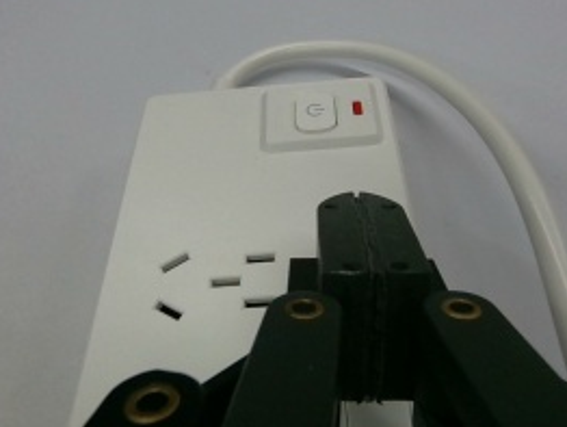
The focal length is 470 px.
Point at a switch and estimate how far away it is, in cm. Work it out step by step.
Position in the image: (314, 107)
Edge pixels: (295, 112), (334, 112)
Apparent size = 334 − 295 = 39 px
Real size ≈ 1.3 cm
Depth = focal length × real size / apparent size = 470 × 1.3 / 39 = 15.7 cm
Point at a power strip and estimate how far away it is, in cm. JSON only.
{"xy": [247, 152], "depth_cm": 14.8}
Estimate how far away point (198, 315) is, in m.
0.117
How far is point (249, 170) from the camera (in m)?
0.143
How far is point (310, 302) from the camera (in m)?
0.070
